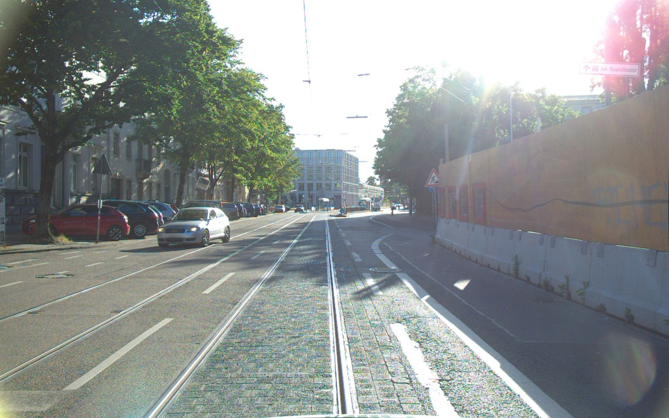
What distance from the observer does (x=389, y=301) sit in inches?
352

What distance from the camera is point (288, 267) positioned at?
43.5 feet

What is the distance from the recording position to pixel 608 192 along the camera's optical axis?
28.7 ft

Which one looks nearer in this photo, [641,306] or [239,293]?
[641,306]

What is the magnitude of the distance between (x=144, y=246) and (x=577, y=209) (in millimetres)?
15274

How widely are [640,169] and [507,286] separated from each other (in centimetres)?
363

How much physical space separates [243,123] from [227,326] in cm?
3493

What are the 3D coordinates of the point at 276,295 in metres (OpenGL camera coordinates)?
(-1.05, -1.41, -9.23)

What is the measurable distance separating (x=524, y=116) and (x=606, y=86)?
6165mm

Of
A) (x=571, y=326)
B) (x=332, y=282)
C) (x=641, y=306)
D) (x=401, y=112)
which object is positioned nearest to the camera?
(x=571, y=326)

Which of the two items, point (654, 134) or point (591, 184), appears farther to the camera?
point (591, 184)

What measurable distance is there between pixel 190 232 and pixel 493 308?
14184mm

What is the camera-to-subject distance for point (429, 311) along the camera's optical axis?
312 inches

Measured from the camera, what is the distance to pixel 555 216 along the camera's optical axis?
10948mm

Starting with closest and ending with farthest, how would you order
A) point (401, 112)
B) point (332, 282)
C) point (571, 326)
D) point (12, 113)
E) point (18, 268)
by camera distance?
1. point (571, 326)
2. point (332, 282)
3. point (18, 268)
4. point (12, 113)
5. point (401, 112)

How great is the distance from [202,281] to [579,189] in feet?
23.2

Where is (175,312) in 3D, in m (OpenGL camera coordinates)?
(-2.31, -1.43, -7.89)

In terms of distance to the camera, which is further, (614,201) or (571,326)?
(614,201)

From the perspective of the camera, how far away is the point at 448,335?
654 centimetres

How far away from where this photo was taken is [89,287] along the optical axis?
10299mm

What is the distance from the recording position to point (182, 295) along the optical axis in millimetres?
9249

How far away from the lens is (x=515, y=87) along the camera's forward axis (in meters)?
33.4

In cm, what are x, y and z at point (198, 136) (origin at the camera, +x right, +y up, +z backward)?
(-1019, 472, -4042)
